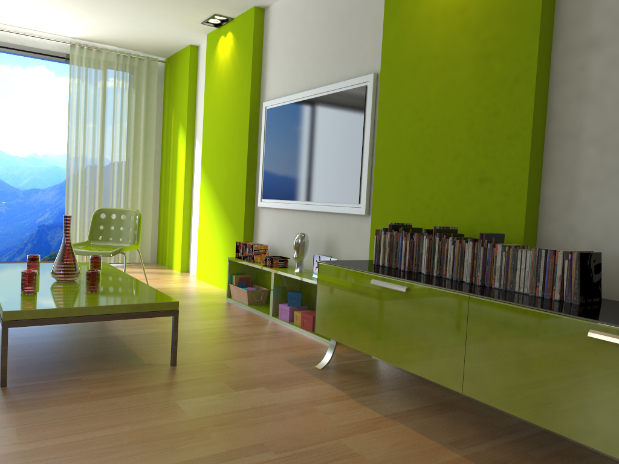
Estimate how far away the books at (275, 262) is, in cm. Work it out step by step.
Opposite edges: (263, 261), (288, 261)
Physical size ≈ 19.6 cm
Size in the image = 288 − 263 = 25 px
Focal length ≈ 540 px
Distance from the camera = focal length × physical size ÷ size in the image = 540 × 19.6 ÷ 25 = 423.4 cm
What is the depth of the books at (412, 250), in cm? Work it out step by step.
Opposite edges: (414, 233), (410, 271)
Physical size ≈ 20.2 cm
Size in the image = √((414 − 410)² + (271 − 233)²) = 38 px
Distance from the camera = focal length × physical size ÷ size in the image = 540 × 20.2 ÷ 38 = 287.1 cm
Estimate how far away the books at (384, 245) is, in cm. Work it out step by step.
Opposite edges: (385, 229), (383, 265)
Physical size ≈ 20.3 cm
Size in the image = √((385 − 383)² + (265 − 229)²) = 36 px
Distance from the camera = focal length × physical size ÷ size in the image = 540 × 20.3 ÷ 36 = 304.5 cm
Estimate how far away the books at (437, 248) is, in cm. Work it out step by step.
Opposite edges: (440, 226), (437, 275)
Physical size ≈ 24.6 cm
Size in the image = √((440 − 437)² + (275 − 226)²) = 49 px
Distance from the camera = focal length × physical size ÷ size in the image = 540 × 24.6 ÷ 49 = 271.1 cm
